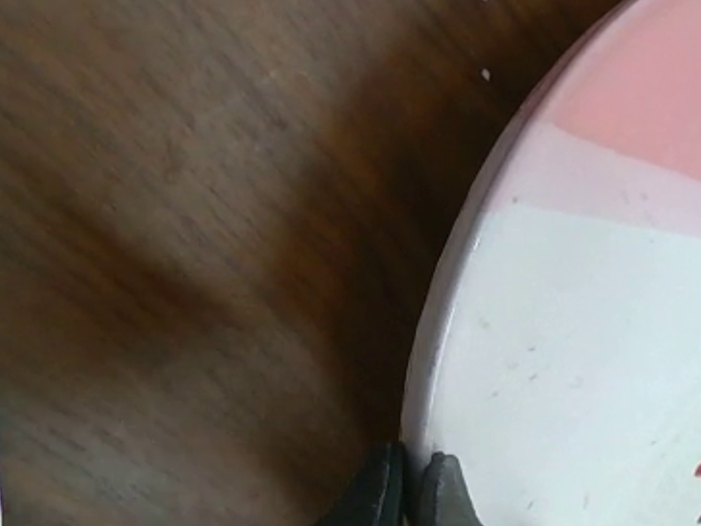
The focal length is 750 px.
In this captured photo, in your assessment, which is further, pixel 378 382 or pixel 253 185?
pixel 378 382

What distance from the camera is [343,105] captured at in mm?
168

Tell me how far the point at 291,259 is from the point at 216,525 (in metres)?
0.068

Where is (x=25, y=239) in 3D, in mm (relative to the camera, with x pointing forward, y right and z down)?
(153, -61, -4)

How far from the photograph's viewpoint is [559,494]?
6.93 inches

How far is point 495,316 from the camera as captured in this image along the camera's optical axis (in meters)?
0.152

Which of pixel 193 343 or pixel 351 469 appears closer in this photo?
pixel 193 343

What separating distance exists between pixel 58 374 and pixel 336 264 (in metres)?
0.063

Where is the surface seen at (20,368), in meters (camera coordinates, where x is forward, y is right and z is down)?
(0.159, -0.066, 0.022)

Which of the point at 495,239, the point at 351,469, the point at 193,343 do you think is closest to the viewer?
the point at 495,239

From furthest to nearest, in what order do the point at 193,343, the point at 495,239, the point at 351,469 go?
the point at 351,469, the point at 193,343, the point at 495,239

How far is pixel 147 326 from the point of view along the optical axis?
0.543ft

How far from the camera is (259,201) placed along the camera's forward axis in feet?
0.548

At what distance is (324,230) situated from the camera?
0.174 meters

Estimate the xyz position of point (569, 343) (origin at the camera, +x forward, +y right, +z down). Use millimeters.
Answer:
(166, 50, 18)

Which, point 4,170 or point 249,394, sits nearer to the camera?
point 4,170

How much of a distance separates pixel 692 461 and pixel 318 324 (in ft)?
0.384

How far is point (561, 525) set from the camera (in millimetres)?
180

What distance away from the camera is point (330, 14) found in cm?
16.2

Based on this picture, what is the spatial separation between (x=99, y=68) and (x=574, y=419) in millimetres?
125

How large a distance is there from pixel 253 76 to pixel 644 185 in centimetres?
8.8

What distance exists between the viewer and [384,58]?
0.553 ft
